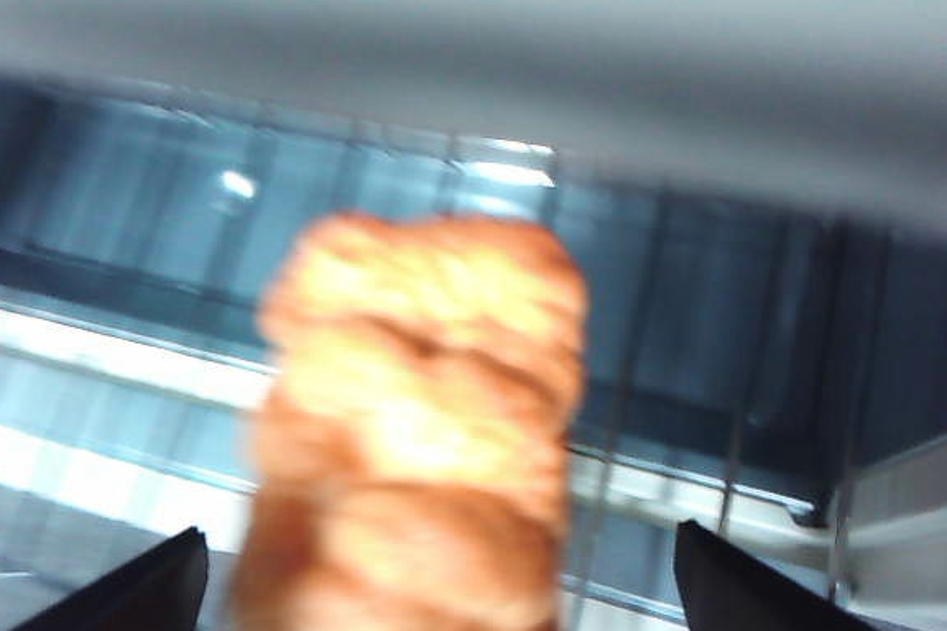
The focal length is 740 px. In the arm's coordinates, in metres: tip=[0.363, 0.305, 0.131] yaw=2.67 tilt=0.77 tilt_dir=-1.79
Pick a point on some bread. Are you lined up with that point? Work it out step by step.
Bread: pixel (397, 571)
Spot straight below the gripper: (446, 548)
Gap right in the picture ≈ -0.003 m
Gap up in the picture ≈ -0.005 m
Picture right, in the arm's axes = (cos(yaw), sin(yaw)) = (cos(2.67), sin(2.67)) = (-0.891, 0.454)
Picture up, in the arm's axes = (-sin(yaw), cos(yaw)) = (-0.454, -0.891)
Move = gap right × picture right + gap up × picture up = -0.003 × (-0.891, 0.454) + (-0.005) × (-0.454, -0.891) = (0.005, 0.003) m
New position = tip + move = (0.363, 0.305) + (0.005, 0.003) = (0.368, 0.308) m
Distance to move = √(0.005² + 0.003²) = 0.006 m
Lined up (within 0.02 m)? 0.006 < 0.02, so yes
